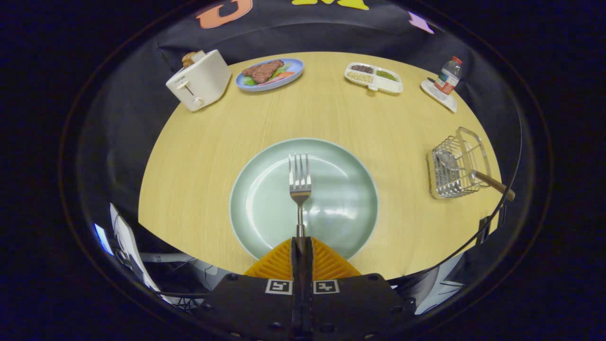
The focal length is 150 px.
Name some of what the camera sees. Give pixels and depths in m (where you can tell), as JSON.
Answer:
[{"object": "bottle", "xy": [449, 76]}, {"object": "toaster", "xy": [199, 80], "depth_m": 0.224}]

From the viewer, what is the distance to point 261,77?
0.32 m

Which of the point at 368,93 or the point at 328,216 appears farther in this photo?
the point at 368,93

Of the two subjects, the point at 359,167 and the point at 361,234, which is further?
the point at 359,167

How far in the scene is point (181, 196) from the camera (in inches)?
9.16

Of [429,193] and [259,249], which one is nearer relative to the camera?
[259,249]

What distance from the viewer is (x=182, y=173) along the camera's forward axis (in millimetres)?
255

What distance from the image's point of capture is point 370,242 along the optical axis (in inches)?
7.18

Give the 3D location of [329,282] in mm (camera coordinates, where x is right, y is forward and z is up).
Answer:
(12, 60, -66)

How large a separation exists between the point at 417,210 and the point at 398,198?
0.04 m

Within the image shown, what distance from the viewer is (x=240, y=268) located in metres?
0.17

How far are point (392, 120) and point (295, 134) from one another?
20.3cm

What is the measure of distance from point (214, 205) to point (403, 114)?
43.6 centimetres

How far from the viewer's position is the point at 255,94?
1.069 feet

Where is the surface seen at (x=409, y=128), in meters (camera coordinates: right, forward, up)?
(0.215, 0.253, 0.110)

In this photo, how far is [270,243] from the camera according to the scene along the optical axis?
18.9 centimetres

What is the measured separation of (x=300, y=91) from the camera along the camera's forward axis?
12.40 inches

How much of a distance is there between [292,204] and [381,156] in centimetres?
17.1
